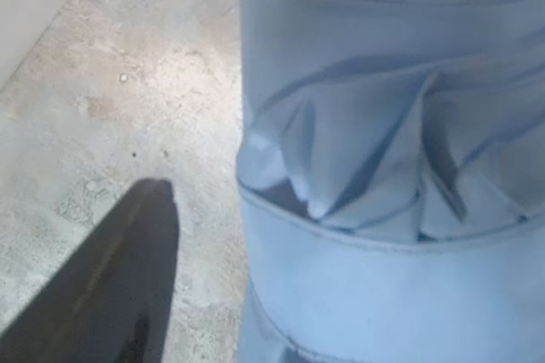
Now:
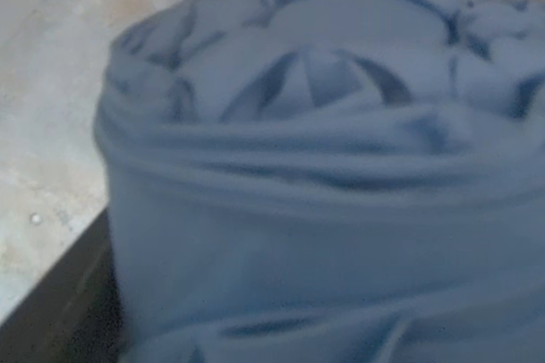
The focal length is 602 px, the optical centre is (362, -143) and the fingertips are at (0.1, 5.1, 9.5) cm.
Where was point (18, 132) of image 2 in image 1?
[112, 13]
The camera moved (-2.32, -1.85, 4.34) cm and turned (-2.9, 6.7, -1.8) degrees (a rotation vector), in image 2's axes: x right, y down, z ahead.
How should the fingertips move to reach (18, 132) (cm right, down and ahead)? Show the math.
Same point in image 1: (112, 13)
Lens distortion: small
With the camera's turn undone = (112, 13) rotated by (2.9, -6.7, 1.8) degrees = (24, -20)
Disparity in y = -20 - 132 = -152 px
Pixels from centre = -20 - (-143) = 123 px
Depth = (focal length * move down - pixels from centre * move ahead) / disparity = (602 * (-1.85) - 123 * 4.34) / (-152) = (-1113.7 - 533.82) / (-152) = -1647.52 / (-152) = 10.8 cm
Right of the camera: about -6.2 cm
Down from the camera: about 4.6 cm
From the fingertips = (right, down, depth) - fingertips = (-6.2, 4.6, 10.8) - (0.1, 5.1, 9.5) = (-6.3, -0.5, 1.3) cm
Between the fingers? no
